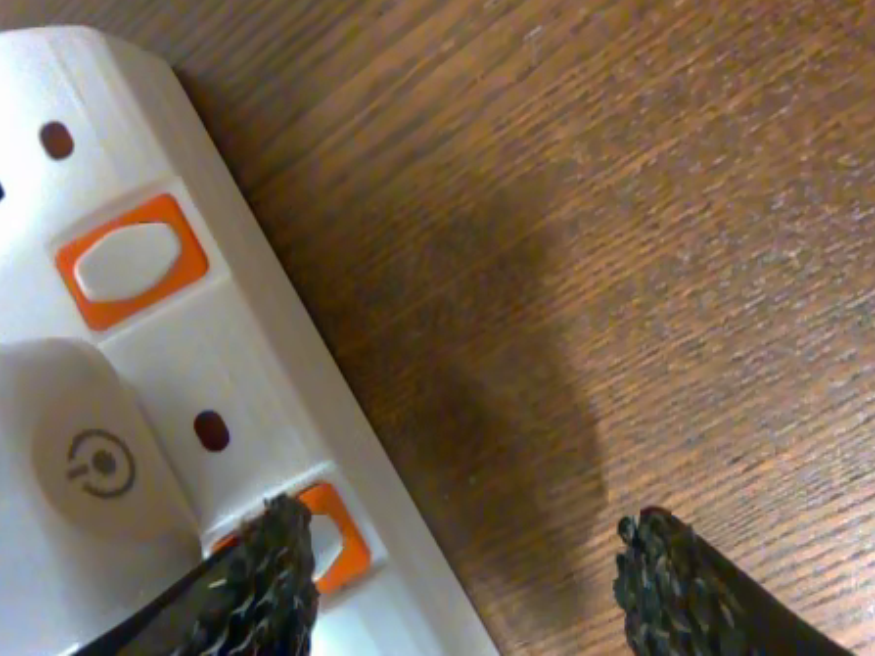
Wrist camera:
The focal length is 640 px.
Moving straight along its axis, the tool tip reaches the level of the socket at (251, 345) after 0.02 metres.
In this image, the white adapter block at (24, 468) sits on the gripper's left.
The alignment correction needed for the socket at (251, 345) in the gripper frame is 0.04 metres left and 0.02 metres up.
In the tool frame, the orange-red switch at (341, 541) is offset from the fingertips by 0.02 metres left, 0.00 metres down and 0.00 metres forward.
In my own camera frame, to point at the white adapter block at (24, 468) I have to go up.
